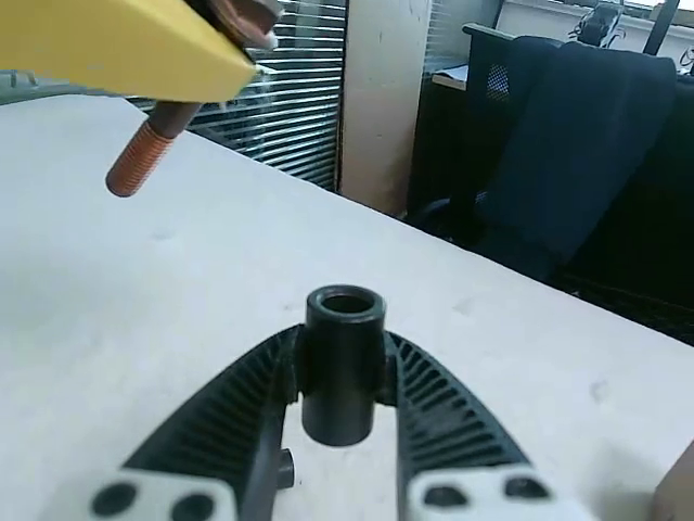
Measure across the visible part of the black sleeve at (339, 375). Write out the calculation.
Physical size ≈ 4.1 cm
Endpoints: (336, 446), (344, 285)
Size in pixels = √((344 - 336)² + (446 - 285)²) = 161 px
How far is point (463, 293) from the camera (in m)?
0.41
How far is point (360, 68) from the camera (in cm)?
108.6
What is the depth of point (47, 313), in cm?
31.2
